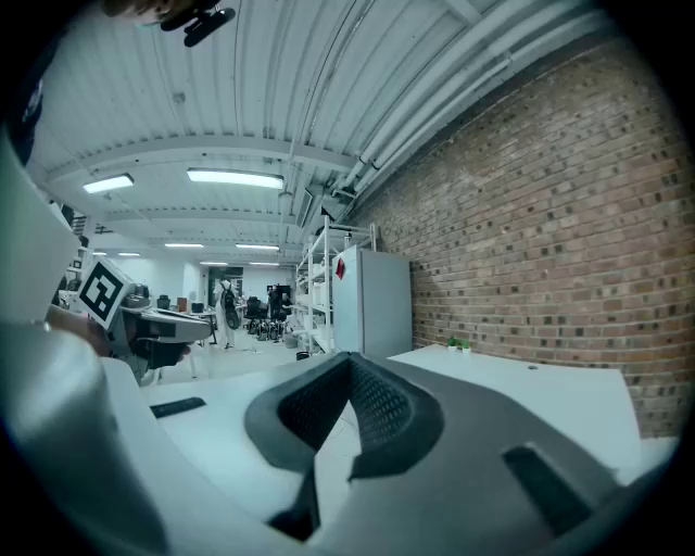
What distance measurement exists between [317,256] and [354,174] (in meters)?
1.342

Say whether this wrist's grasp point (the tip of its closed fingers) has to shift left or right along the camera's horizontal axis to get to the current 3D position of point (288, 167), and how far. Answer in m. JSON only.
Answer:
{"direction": "left", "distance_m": 0.723}

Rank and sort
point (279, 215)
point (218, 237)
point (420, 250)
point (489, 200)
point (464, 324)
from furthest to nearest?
1. point (218, 237)
2. point (279, 215)
3. point (420, 250)
4. point (464, 324)
5. point (489, 200)

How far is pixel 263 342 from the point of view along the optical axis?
3473 mm

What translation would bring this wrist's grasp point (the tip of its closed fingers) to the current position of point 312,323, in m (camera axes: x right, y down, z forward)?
(-0.555, 0.665, 2.251)

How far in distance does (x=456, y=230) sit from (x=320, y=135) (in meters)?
1.703

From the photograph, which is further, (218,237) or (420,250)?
(218,237)

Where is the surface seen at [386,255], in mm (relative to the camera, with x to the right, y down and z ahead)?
(283, -151, 1271)

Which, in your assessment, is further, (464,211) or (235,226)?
(235,226)

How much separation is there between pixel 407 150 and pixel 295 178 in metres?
1.614

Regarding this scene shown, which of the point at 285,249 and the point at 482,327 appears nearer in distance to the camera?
the point at 482,327

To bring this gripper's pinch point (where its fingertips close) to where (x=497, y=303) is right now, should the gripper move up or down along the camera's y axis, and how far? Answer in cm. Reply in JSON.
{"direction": "down", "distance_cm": 11.4}

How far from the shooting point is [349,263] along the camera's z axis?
4.032ft

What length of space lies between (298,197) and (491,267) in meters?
2.883

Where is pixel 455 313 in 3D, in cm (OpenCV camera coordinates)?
(73.8, 26.9, 102.2)

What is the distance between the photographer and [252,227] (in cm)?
362.0

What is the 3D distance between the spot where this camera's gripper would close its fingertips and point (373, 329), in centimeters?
110.2

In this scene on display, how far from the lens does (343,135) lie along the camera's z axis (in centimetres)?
149.9

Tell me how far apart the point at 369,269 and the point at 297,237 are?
3.410 meters

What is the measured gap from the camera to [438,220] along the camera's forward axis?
116.3 cm

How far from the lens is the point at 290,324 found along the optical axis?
3.805 m

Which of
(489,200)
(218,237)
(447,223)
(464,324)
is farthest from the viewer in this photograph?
(218,237)

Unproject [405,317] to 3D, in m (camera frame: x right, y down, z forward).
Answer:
(0.457, 0.352, 1.291)

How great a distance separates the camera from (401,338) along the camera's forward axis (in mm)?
1247

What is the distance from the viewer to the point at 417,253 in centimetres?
136.8

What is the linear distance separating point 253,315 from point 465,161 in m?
5.103

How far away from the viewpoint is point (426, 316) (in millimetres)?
1261
